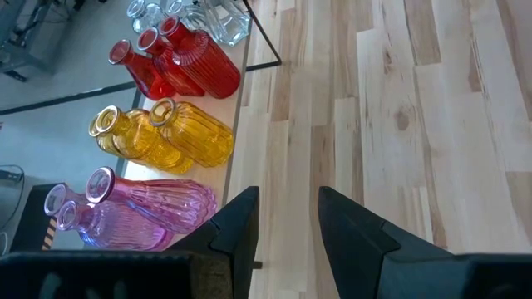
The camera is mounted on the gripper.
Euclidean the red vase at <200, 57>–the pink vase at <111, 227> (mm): 225
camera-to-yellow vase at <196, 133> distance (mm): 312
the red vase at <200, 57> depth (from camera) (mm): 340
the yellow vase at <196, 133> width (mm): 52
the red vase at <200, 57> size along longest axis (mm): 129
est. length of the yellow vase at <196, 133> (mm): 113
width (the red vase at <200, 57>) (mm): 54
